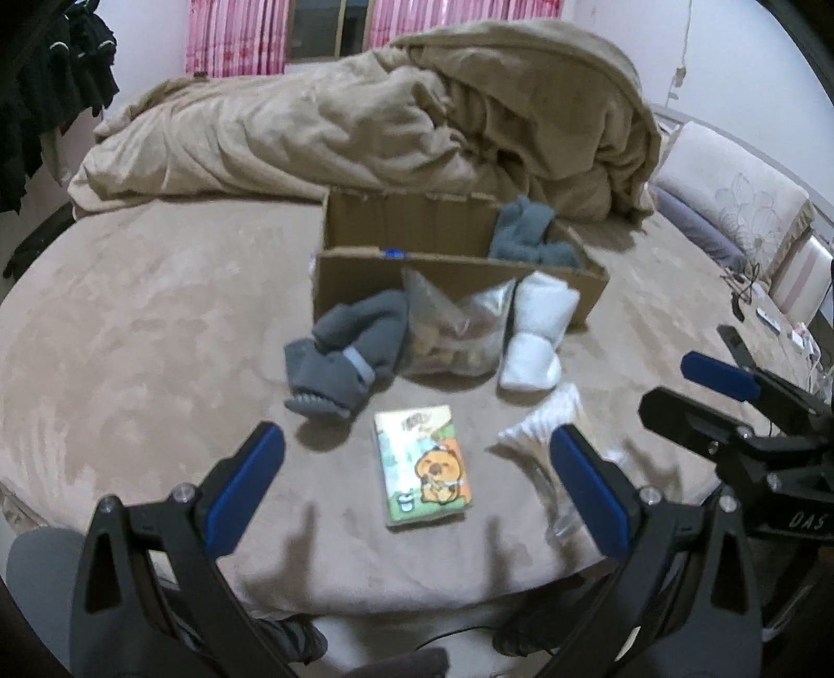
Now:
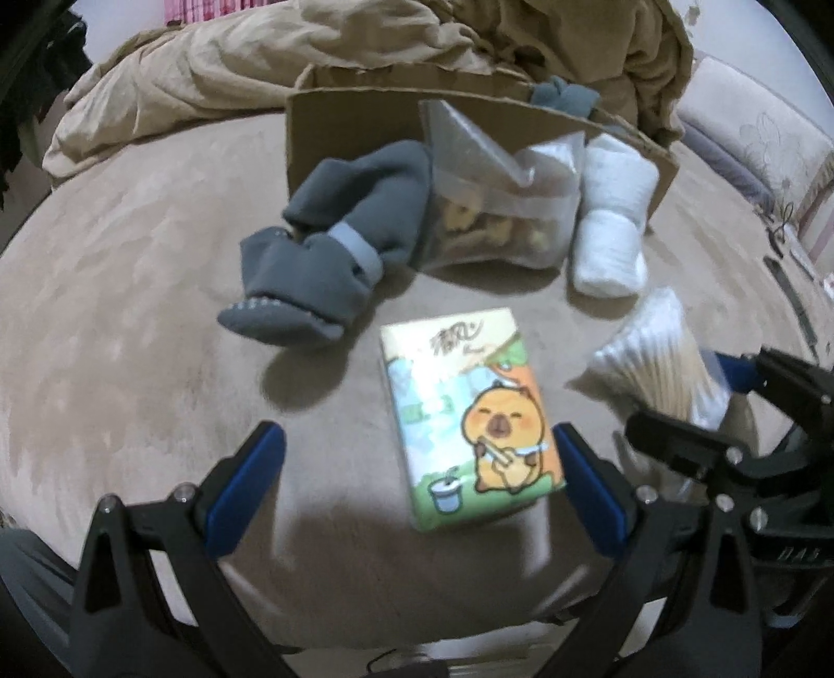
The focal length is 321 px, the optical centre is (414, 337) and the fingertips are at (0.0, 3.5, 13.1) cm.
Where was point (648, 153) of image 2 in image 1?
[575, 277]
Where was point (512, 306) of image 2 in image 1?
[452, 402]
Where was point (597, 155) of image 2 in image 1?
[526, 290]
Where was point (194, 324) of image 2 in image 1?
[251, 397]
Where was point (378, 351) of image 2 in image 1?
[372, 426]
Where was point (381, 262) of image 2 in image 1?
[374, 373]
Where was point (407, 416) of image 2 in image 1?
[386, 462]
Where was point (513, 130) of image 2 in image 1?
[464, 281]
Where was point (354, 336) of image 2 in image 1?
[356, 414]
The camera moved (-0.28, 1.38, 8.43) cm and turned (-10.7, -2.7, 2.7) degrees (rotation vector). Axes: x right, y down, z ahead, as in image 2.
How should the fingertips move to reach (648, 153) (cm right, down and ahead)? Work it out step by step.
Match in image 1: (575, 277)
Lens distortion: too large to triangulate
Depth by eye ≈ 13.2 cm
Right of the camera ≈ 14.3 cm
Down from the camera ≈ -11.2 cm
From the fingertips = (right, down, depth) - fingertips = (14.3, -11.2, 13.2) - (0.0, 3.5, 13.1) = (14.3, -14.7, 0.1) cm
Between the fingers? no
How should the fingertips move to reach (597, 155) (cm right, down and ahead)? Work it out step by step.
Match in image 1: (526, 290)
Lens distortion: too large to triangulate
Depth by eye ≈ 12.3 cm
Right of the camera ≈ 9.2 cm
Down from the camera ≈ -9.2 cm
From the fingertips = (right, down, depth) - fingertips = (9.2, -9.2, 12.3) - (0.0, 3.5, 13.1) = (9.2, -12.7, -0.8) cm
Between the fingers? no
